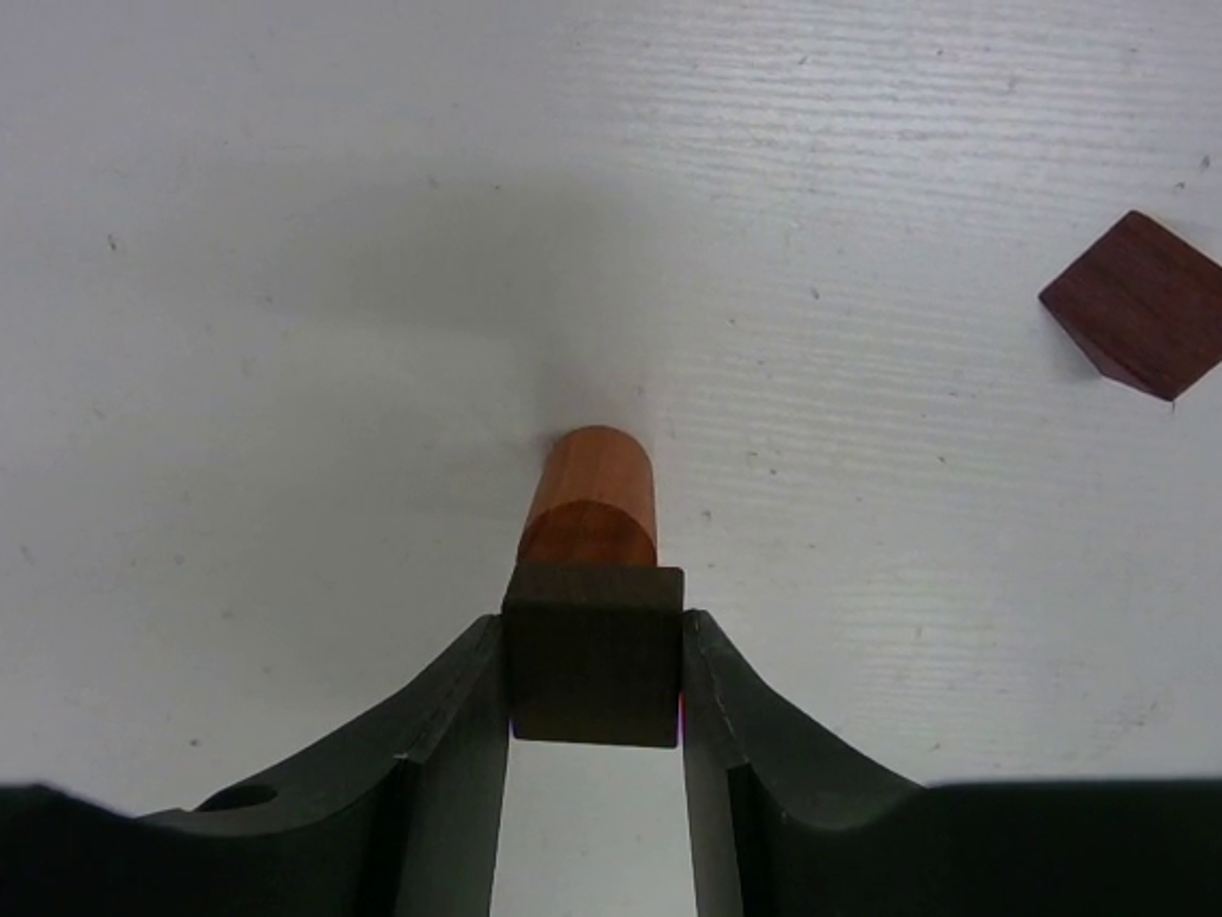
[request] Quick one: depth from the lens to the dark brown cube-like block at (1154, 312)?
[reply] around 19.7 cm
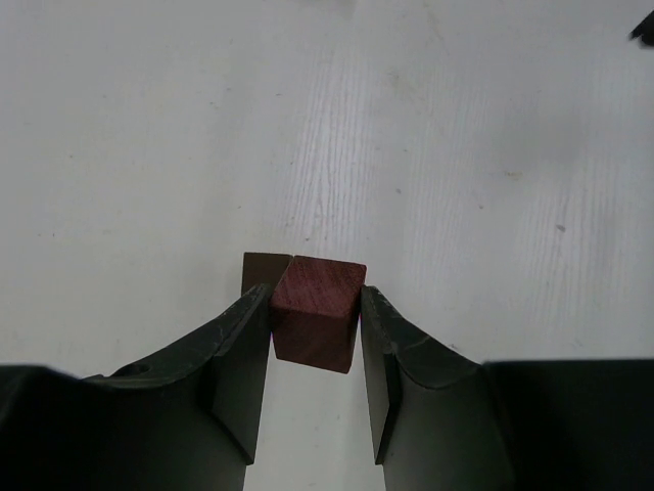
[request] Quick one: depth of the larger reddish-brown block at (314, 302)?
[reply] around 13.7 cm
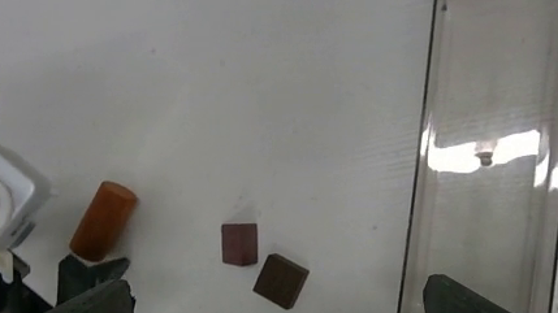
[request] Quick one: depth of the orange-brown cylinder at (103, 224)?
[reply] around 38.4 cm
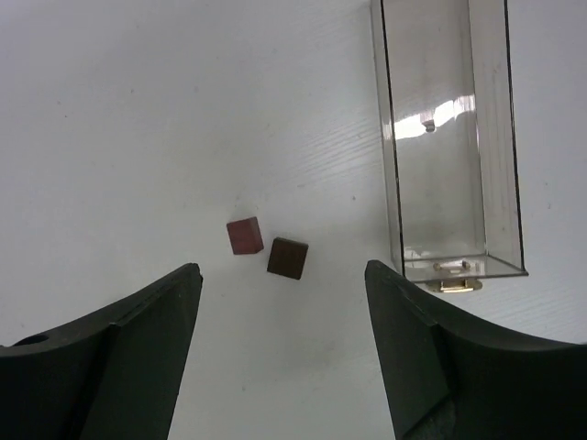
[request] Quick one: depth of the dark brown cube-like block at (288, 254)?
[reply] around 30.3 cm
